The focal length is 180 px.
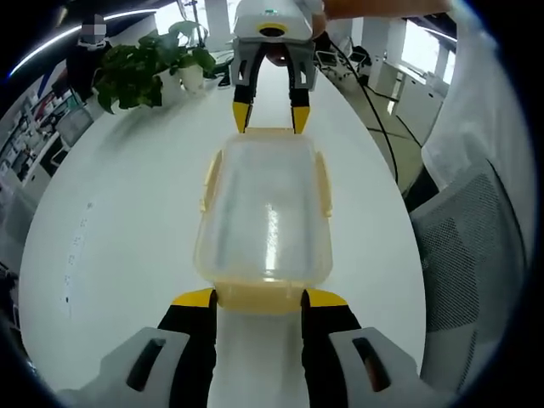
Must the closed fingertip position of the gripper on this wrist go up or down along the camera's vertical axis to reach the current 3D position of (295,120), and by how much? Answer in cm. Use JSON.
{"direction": "up", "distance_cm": 15.3}

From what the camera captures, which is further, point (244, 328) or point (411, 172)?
point (411, 172)

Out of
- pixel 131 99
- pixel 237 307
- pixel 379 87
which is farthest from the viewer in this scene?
pixel 379 87

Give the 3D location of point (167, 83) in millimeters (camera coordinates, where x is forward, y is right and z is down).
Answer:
(374, -293, -357)

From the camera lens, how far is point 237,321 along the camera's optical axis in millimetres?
163

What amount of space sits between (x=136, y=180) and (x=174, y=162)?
0.090 m

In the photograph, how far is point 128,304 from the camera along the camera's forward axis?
0.530 ft

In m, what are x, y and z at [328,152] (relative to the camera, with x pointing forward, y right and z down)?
(0.299, 0.107, -0.095)

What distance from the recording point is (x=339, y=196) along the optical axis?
0.247 m

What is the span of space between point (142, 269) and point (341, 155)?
1.203 ft

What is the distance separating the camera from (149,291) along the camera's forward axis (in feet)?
0.577

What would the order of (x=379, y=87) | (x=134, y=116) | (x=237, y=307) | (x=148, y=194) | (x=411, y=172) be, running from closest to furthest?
(x=237, y=307), (x=148, y=194), (x=134, y=116), (x=411, y=172), (x=379, y=87)

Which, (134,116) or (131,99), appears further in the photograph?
(134,116)

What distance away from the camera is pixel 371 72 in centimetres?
219.3

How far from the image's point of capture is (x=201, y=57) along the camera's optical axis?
359 mm

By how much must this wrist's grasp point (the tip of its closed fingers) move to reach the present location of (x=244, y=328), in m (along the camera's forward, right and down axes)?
(0.034, -0.023, 0.079)

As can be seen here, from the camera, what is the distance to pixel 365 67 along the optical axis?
233.8 centimetres

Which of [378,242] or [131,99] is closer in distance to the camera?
[378,242]

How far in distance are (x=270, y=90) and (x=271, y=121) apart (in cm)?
19.5

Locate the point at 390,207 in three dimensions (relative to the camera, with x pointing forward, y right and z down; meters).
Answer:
(0.235, 0.191, 0.003)

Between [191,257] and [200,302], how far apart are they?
0.429 ft

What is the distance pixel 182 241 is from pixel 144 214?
0.093m

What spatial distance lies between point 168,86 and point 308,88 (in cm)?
45.4

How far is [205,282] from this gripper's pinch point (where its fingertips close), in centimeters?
9.9

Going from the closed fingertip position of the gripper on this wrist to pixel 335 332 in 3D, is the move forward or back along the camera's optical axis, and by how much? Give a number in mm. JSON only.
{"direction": "back", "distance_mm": 66}

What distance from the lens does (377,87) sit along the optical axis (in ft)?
7.371

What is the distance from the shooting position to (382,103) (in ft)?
7.067
